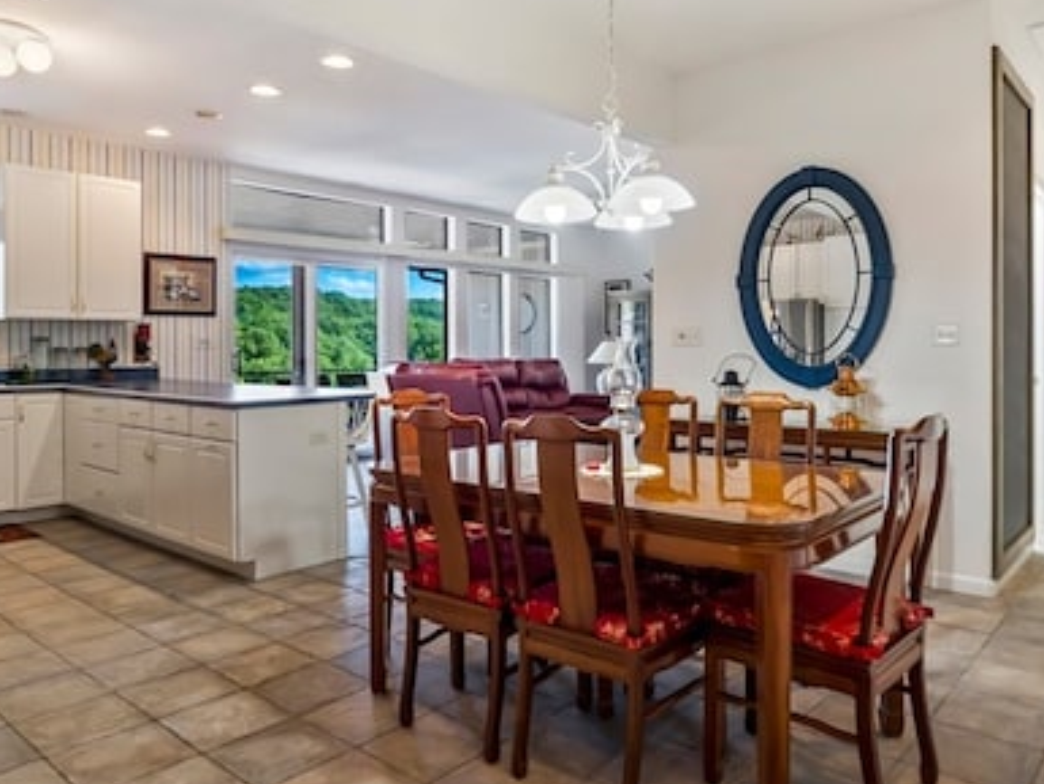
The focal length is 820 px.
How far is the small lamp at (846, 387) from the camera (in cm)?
406.6
